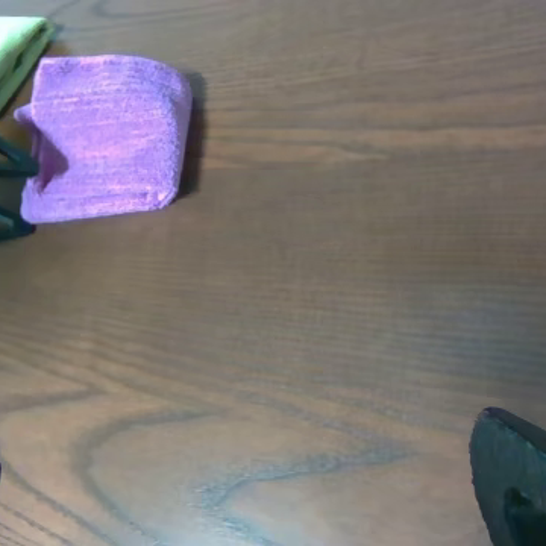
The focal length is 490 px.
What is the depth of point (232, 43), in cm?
43.7
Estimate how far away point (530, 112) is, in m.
0.290
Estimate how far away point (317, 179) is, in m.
0.333
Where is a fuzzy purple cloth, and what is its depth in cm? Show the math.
Pixel: (106, 112)
Edges: (101, 57), (109, 214)
Size in the image = sqrt((109 - 101)**2 + (214 - 57)**2) = 157 px
Actual size ~ 12.7 cm
Distance = focal length * actual size / size in the image = 490 * 12.7 / 157 = 39.6 cm
